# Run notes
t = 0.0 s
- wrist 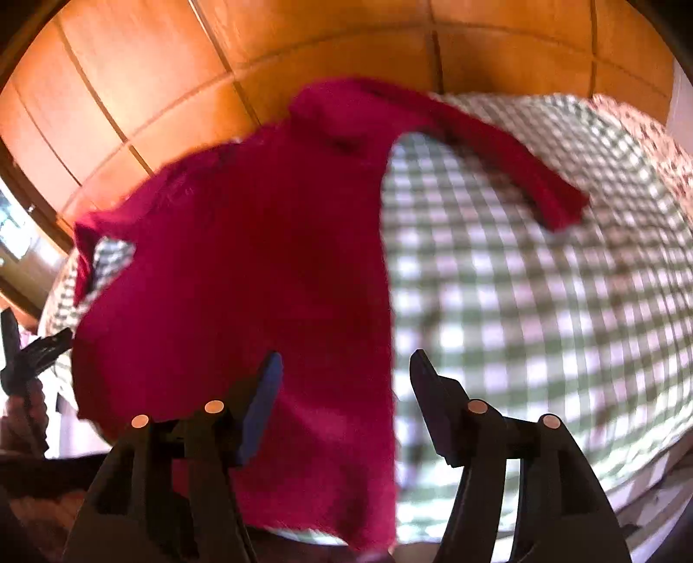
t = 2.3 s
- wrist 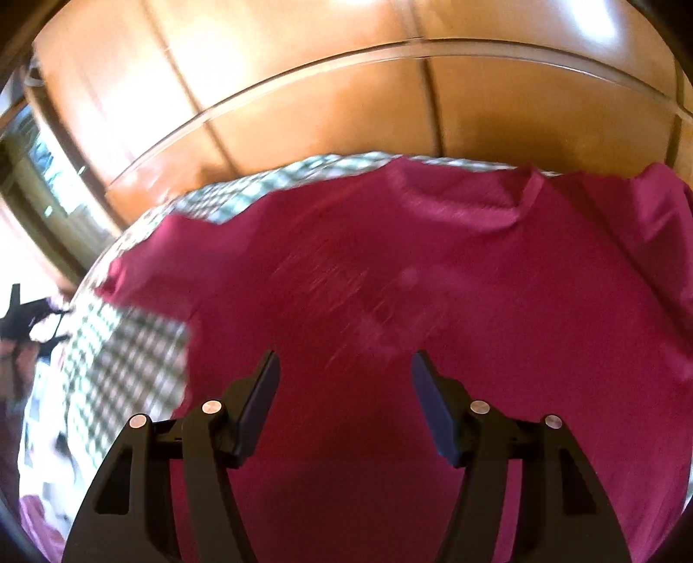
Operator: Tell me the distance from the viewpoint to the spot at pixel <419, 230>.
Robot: About 8.1 inches.
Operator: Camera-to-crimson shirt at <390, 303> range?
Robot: About 7.1 inches.
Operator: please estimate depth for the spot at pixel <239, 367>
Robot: About 7.0 inches.
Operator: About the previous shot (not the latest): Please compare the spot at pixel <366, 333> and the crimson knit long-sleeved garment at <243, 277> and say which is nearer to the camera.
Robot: The spot at pixel <366, 333>.
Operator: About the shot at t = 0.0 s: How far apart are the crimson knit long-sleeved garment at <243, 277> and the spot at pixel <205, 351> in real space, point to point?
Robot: About 2.9 inches.
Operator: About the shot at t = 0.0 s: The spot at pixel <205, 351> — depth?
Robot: About 7.6 inches.
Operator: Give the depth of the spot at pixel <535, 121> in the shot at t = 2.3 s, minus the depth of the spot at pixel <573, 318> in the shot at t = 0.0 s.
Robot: 2.8 inches.
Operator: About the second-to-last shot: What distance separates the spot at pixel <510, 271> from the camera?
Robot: About 7.0 inches.
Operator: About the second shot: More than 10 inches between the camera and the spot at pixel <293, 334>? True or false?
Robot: False.
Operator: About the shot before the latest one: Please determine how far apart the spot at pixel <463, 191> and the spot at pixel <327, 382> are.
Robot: About 8.5 inches.
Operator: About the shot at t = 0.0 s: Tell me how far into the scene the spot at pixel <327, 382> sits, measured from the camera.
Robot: About 6.5 inches.
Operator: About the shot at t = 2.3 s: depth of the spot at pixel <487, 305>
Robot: About 6.3 inches.
